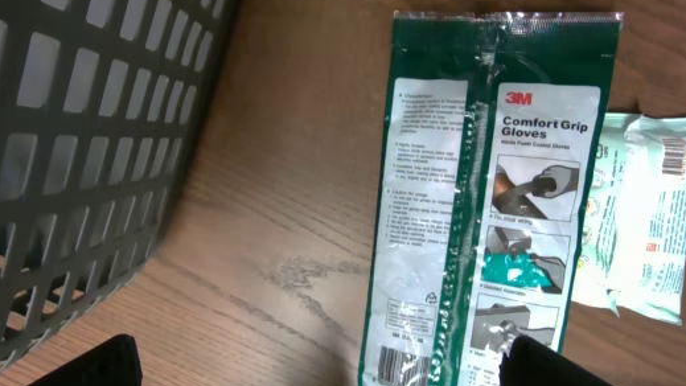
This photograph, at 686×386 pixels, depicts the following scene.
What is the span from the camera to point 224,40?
31.6 cm

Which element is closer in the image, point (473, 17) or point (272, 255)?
point (473, 17)

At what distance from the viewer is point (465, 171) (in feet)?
0.95

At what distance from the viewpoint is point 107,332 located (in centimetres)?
34.9

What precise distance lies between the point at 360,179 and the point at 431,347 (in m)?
0.13

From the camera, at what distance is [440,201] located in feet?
0.98

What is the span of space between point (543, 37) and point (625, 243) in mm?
139

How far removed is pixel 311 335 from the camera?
0.33 m

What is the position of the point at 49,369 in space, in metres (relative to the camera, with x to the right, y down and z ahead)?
(-0.261, 0.157, 0.357)

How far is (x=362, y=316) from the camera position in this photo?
12.75 inches

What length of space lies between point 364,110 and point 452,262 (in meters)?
0.12

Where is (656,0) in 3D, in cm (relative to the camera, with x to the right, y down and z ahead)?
(20.1, -12.3, 29.1)

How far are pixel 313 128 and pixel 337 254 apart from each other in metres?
0.10

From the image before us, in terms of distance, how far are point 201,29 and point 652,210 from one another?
304 mm

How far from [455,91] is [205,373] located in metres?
0.29

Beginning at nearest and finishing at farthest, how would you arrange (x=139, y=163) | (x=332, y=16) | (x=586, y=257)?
(x=139, y=163), (x=586, y=257), (x=332, y=16)

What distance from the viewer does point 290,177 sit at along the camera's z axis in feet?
1.06

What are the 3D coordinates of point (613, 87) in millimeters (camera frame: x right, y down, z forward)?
(179, -69, 296)

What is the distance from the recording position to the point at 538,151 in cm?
27.7

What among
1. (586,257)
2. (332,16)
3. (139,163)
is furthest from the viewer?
(332,16)

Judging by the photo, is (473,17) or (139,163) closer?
(139,163)

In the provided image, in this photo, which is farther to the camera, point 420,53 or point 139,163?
point 420,53

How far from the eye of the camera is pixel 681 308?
301mm
